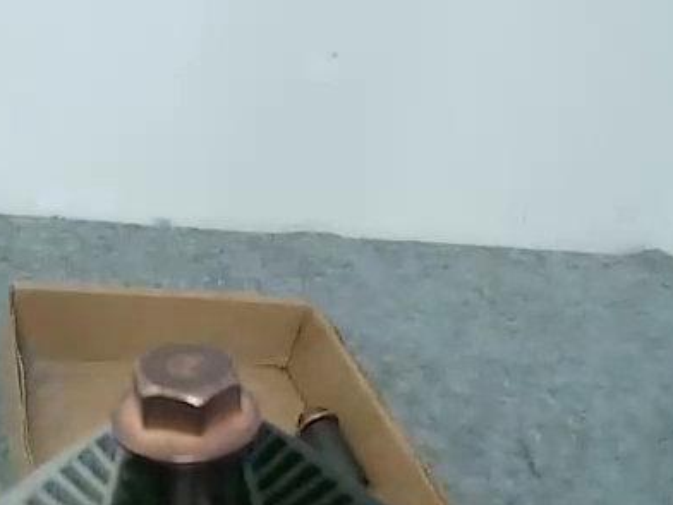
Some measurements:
Out of the spot at pixel (141, 212) and the spot at pixel (409, 426), which one is the farther away?
Answer:
spot at pixel (141, 212)
Given 700 mm, is the spot at pixel (119, 335) nearer the camera than that? Return a boolean.
Answer:
True
distance from camera to the spot at pixel (88, 280)? I need it in mm. Digits only.
Answer:
416
If I drew a straight line from the spot at pixel (119, 335) to the spot at pixel (141, 212), how long would it be? I need it in mm. Digits only.
Answer:
167
Depth estimate for the spot at pixel (443, 26), please. I need it in mm. Digits only.
Answer:
520
i need the depth for the spot at pixel (184, 103)
I need it in mm. Digits only.
Answer:
471
